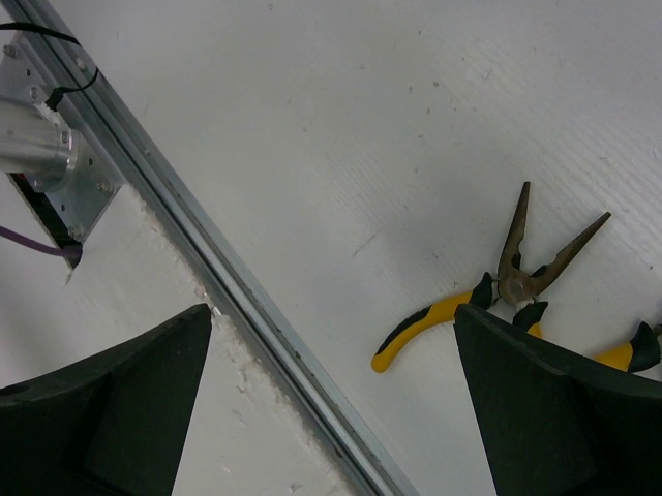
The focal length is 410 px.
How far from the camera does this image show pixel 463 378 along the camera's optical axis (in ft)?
0.83

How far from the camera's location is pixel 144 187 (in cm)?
35.1

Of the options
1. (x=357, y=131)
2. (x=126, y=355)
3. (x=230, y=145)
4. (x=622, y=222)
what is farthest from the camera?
(x=230, y=145)

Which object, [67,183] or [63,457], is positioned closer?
[63,457]

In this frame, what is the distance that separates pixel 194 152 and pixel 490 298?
24.6 cm

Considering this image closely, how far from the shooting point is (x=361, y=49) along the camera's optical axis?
261 millimetres

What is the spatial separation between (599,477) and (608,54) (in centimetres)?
21.9

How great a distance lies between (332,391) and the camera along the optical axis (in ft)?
0.97

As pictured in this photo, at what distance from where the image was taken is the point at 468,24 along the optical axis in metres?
0.23

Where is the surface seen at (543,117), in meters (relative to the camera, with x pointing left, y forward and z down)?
(-0.114, 0.222, -0.074)

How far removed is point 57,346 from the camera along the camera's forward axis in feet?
1.38

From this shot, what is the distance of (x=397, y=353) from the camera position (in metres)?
0.27

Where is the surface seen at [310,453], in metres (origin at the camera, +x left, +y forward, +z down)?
(0.019, 0.300, 0.150)

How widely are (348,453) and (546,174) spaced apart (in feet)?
0.76

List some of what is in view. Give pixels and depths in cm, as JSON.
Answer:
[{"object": "arm base mount", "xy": [52, 155], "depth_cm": 35.9}, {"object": "metal rail", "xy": [238, 279], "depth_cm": 32.1}]

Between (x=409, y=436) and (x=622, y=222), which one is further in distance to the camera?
(x=409, y=436)

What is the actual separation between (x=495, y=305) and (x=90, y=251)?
358 mm

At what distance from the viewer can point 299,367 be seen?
1.003 ft
